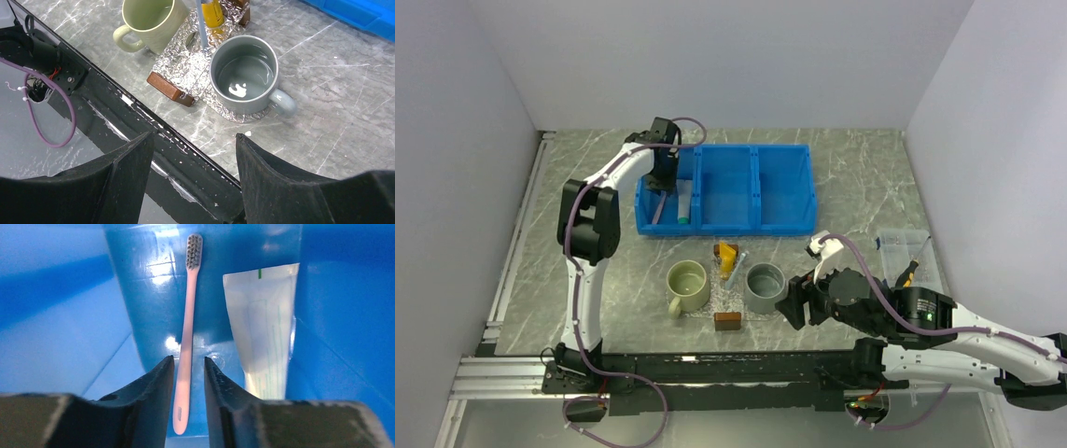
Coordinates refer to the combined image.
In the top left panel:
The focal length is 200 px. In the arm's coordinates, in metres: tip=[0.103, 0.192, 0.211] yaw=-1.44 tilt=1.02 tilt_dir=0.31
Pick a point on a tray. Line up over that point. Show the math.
Tray: pixel (186, 60)
Going straight down, the gripper lands at: (232, 136)
Error right in the picture ≈ -0.057 m
Error up in the picture ≈ 0.115 m
Picture right, in the arm's axes = (cos(yaw), sin(yaw)) = (cos(-1.44), sin(-1.44)) = (0.130, -0.991)
Picture up, in the arm's axes = (-sin(yaw), cos(yaw)) = (0.991, 0.130)
Move = error right × picture right + error up × picture up = -0.057 × (0.130, -0.991) + 0.115 × (0.991, 0.130) = (0.107, 0.071) m
Target = tip + move = (0.103, 0.192) + (0.107, 0.071) = (0.210, 0.263) m
Distance to move = √(0.107² + 0.071²) = 0.128 m
Lined up to begin with (within 0.02 m)? 0.128 ≥ 0.02, so no
